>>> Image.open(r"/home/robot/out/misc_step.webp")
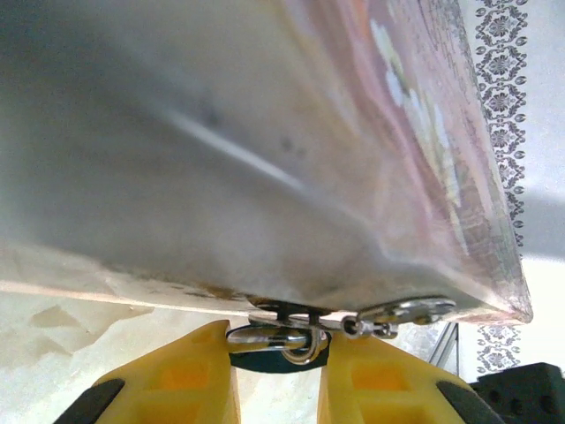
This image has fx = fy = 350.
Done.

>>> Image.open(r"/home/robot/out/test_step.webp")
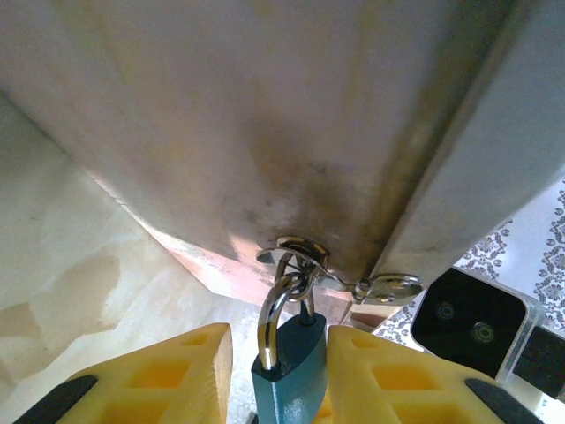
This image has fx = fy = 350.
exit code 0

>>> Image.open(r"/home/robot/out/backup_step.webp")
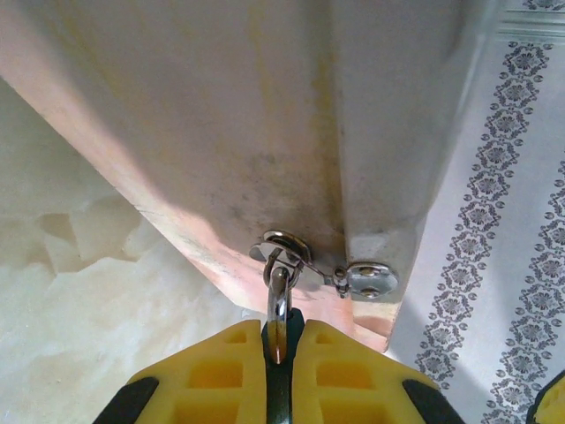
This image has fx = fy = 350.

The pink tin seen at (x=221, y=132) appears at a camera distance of 5.9 cm.
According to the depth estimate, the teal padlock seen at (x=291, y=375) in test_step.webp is 8.7 cm from the camera.
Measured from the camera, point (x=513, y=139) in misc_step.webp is 57.6 cm away.
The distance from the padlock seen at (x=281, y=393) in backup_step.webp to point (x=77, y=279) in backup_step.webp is 8.1 cm.
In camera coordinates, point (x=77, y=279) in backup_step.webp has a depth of 11.7 cm.
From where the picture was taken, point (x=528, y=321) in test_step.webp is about 13.6 cm away.
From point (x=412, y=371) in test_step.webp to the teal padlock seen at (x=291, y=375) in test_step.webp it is 3.0 cm.
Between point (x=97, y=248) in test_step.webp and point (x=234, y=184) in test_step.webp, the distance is 4.8 cm.
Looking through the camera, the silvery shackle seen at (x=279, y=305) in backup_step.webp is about 8.2 cm away.
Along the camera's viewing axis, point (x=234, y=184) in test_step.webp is 7.4 cm out.
